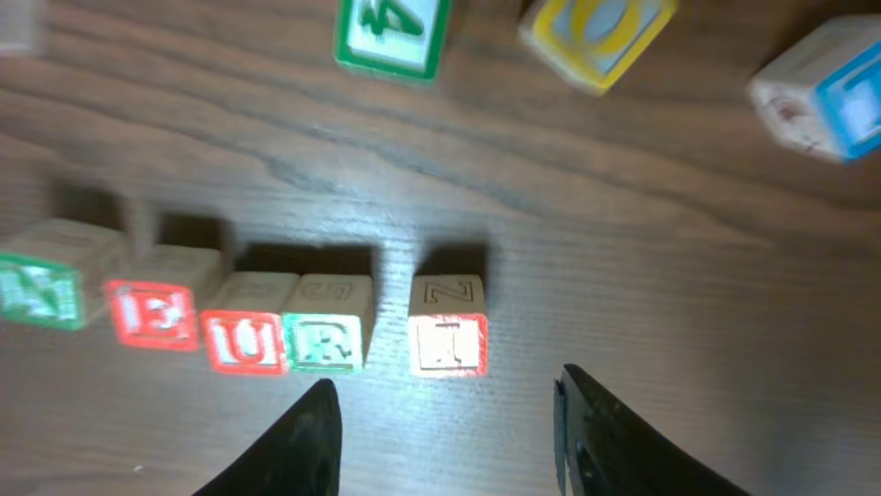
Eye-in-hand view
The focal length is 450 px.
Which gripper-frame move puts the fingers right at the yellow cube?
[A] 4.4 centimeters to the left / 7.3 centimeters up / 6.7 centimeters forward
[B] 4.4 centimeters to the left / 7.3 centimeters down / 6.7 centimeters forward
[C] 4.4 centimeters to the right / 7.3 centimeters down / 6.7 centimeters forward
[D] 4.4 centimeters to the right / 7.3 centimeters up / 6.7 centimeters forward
D
